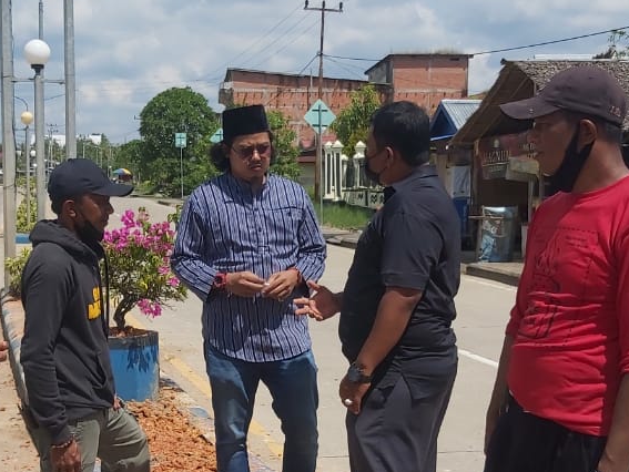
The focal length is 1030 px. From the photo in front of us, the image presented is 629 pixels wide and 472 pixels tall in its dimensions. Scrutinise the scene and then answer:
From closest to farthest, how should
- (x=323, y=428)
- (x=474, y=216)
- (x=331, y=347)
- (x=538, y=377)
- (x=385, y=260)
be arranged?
(x=538, y=377), (x=385, y=260), (x=323, y=428), (x=331, y=347), (x=474, y=216)

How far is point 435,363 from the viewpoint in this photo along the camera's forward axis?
11.2 ft

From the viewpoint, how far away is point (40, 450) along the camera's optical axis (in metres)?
3.68

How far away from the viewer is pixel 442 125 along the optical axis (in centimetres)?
2721

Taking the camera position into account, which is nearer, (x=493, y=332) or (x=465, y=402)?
(x=465, y=402)

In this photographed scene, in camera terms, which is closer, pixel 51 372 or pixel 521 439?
pixel 521 439

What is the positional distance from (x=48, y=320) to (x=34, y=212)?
13006mm

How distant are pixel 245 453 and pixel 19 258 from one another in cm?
752

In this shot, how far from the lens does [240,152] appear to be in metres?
4.24

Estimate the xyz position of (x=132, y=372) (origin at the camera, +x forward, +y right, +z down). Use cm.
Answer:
(704, -126, 95)

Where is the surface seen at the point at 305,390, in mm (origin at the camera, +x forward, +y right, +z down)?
(4134, -37, 624)

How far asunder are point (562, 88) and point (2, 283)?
53.8 ft

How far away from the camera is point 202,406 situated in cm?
787

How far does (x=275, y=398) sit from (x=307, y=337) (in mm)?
285

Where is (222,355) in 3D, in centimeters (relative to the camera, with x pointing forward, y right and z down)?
(416, -37, 48)

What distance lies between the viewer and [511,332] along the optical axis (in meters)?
3.06

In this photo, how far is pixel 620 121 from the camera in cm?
278

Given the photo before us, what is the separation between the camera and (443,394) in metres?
3.48

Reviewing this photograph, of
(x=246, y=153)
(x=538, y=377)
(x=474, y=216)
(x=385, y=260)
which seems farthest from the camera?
(x=474, y=216)

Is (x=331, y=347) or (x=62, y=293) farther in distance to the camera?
(x=331, y=347)

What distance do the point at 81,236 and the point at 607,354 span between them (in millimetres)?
1965

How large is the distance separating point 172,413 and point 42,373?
3.62 metres

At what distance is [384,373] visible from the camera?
11.0ft
